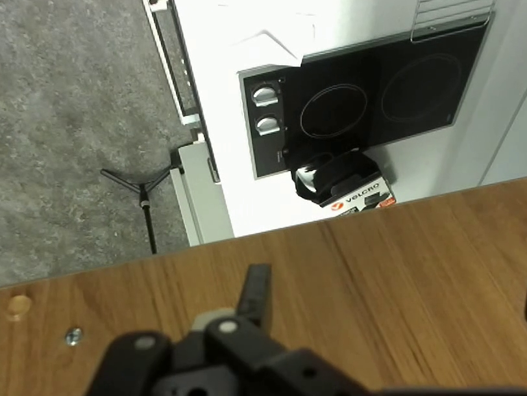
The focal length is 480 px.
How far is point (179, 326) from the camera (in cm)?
24.7
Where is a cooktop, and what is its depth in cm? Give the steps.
Pixel: (371, 93)
Endpoints: (248, 128), (473, 65)
Size in pixels = √((473 − 248)² + (128 − 65)²) = 234 px
True size ≈ 47.6 cm
Distance from the camera = focal length × true size ÷ size in pixels = 480 × 47.6 ÷ 234 = 97.6 cm
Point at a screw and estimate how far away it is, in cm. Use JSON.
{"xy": [74, 334], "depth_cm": 23.4}
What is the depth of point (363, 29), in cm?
82.0
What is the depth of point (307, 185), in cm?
102.9
